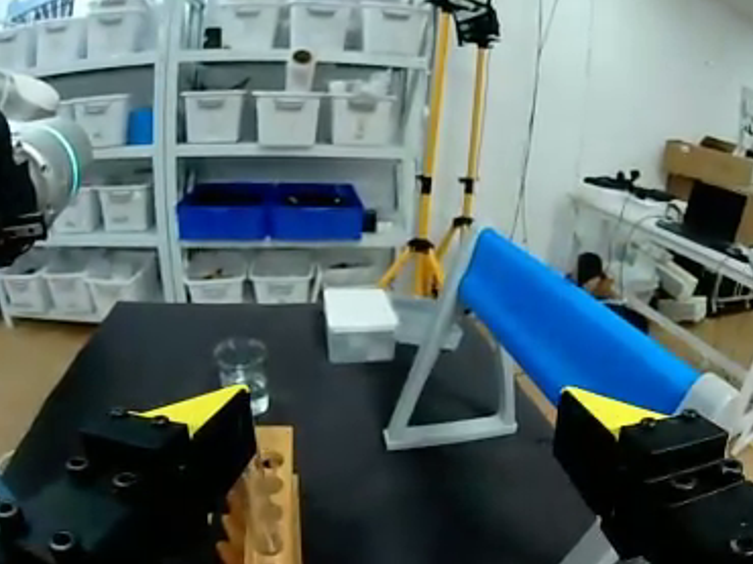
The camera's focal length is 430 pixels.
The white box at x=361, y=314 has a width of 10.4 centimetres.
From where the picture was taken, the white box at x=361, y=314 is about 64.9 centimetres away.
